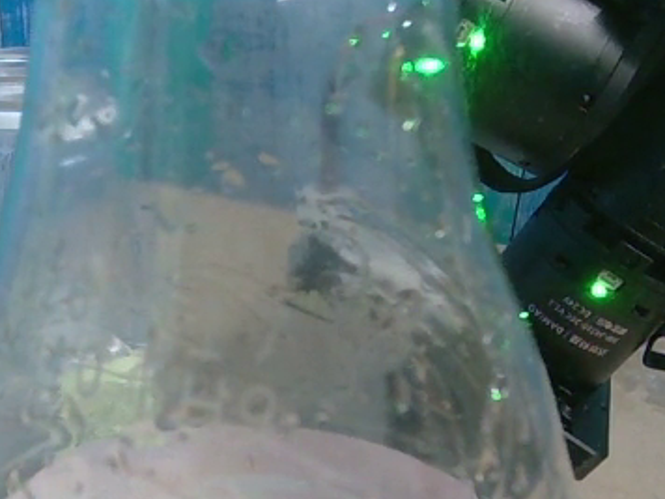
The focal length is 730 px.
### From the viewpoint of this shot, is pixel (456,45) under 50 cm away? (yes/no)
yes

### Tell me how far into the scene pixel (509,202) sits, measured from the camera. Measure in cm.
68.4 cm

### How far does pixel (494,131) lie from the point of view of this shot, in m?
0.227 m

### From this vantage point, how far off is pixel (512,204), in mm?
685 mm

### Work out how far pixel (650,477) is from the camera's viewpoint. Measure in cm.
36.7 cm

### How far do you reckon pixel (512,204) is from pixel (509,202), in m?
0.004 m

